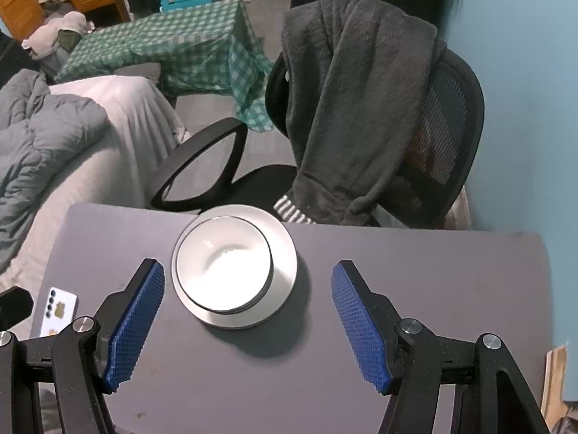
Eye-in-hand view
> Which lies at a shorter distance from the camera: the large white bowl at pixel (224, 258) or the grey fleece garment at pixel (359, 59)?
The large white bowl is closer.
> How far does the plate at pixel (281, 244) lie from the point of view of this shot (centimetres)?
Roughly 38.4 cm.
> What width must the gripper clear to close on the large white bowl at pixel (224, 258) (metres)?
Something like 0.105 m.
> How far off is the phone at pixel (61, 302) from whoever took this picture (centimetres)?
42.4 cm.
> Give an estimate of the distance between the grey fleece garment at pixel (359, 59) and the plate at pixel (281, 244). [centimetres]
My estimate is 30.9 cm.
